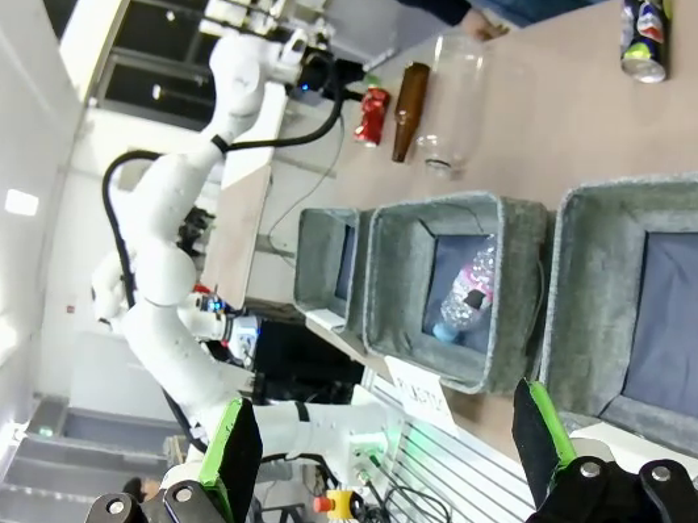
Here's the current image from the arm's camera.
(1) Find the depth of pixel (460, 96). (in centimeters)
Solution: 77.4 centimeters
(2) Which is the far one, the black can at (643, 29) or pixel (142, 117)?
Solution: pixel (142, 117)
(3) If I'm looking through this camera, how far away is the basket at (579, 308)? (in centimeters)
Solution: 42.1 centimeters
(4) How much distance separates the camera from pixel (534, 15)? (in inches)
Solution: 30.2 inches
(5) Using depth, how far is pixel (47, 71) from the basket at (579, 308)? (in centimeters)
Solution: 455.3 centimeters
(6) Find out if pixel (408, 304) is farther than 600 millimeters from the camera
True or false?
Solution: true
